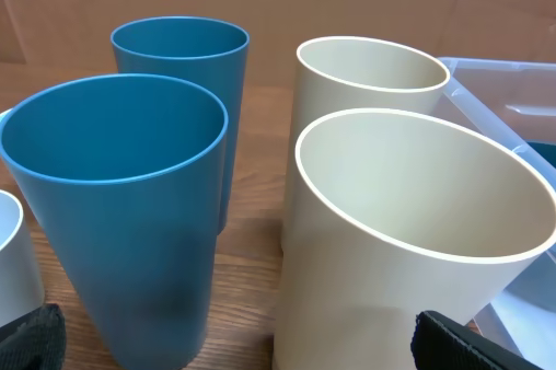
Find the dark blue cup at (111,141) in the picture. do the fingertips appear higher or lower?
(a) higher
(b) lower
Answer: (b)
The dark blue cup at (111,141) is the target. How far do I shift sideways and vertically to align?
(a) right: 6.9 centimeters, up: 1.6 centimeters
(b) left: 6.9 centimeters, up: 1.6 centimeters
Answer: (b)
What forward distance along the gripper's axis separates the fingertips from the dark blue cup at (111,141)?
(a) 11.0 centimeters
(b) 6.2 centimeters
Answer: (a)
